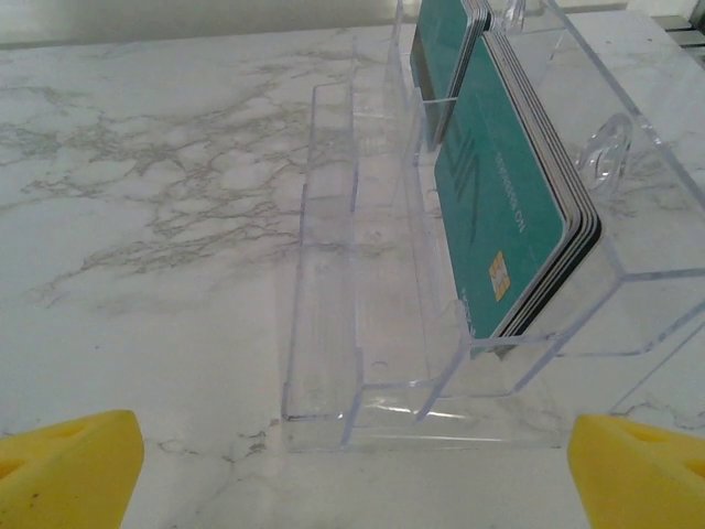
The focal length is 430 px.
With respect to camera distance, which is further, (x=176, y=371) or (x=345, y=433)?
(x=176, y=371)

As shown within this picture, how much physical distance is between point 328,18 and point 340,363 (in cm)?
33.5

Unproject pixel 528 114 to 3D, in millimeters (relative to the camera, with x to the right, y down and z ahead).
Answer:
(44, -38, 107)

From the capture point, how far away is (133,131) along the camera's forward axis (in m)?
0.29

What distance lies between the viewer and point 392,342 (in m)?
0.18

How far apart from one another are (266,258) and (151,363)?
0.07m

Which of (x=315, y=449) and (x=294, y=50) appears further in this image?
(x=294, y=50)

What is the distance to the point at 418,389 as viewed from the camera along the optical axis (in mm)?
167

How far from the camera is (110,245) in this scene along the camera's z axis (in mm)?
227

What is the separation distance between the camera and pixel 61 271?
0.714ft

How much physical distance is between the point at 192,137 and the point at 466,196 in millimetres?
216

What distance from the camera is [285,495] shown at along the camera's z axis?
0.15 metres

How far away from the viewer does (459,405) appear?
162 mm

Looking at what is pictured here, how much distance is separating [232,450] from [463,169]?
0.13 meters

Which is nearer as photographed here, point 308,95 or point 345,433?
point 345,433

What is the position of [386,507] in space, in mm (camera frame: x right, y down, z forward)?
(11, 79, 142)

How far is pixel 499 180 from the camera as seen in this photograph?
0.11m

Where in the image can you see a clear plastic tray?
(331, 276)
